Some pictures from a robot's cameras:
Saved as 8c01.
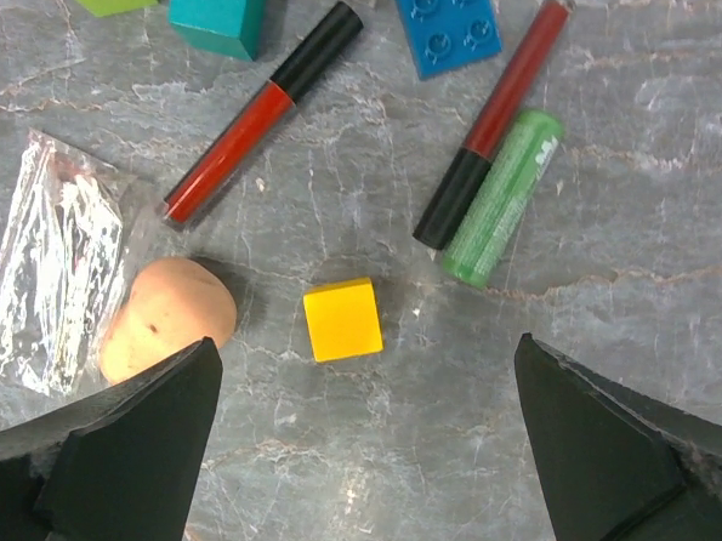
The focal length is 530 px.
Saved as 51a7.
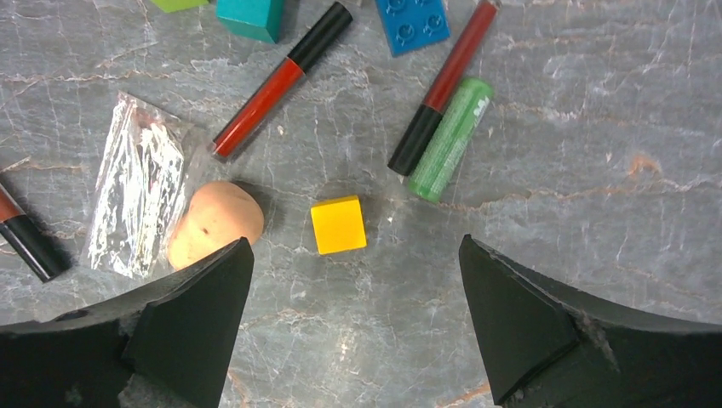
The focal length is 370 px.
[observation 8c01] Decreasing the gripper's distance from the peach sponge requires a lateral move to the left.
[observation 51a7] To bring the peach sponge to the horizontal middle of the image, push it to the right.
